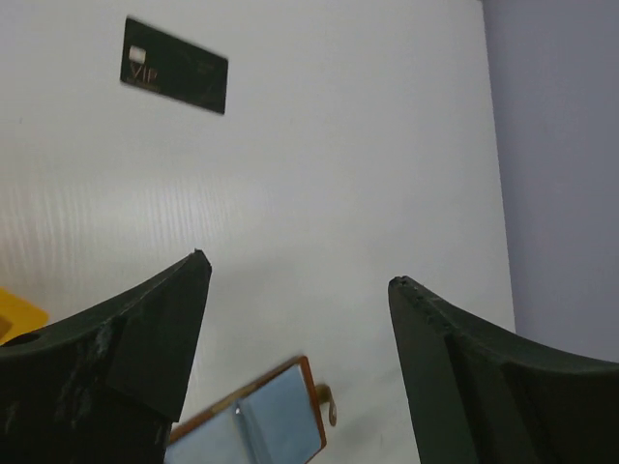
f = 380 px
[request] Give the lateral move that would center the gripper on the black card.
[reply] 0.112 meters to the left, approximately.
[request] How far does the hand have to reach forward to get level with the black card?
[reply] 0.214 meters ahead.
